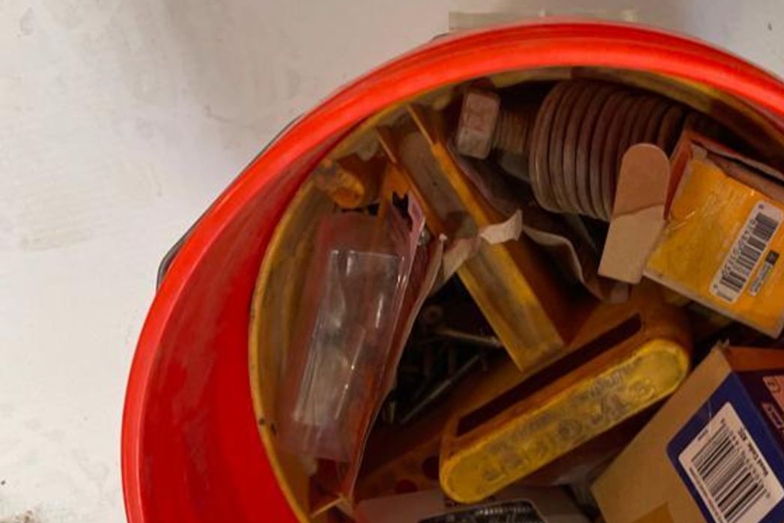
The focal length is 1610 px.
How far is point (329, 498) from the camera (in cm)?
64.4
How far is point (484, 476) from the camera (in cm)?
60.8
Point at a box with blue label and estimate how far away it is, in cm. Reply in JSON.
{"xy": [761, 493], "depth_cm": 56.0}
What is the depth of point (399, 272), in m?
0.606
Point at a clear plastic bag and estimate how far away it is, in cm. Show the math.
Pixel: (353, 330)
Edge pixels: (312, 457), (390, 207)
Apparent size = √((390 - 312)² + (457 - 207)²) = 262 px
True size ≈ 10.1 cm
Depth = focal length × true size / apparent size = 1610 × 10.1 / 262 = 62.1 cm
